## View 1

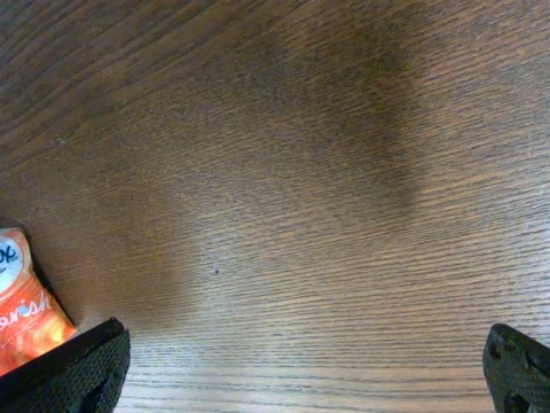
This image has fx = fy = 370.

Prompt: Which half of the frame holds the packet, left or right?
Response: left

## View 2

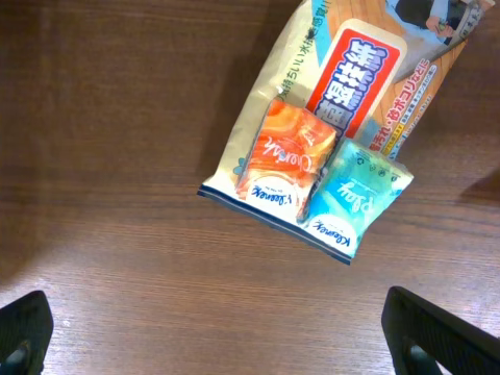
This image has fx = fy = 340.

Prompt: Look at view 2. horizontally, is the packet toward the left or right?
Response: right

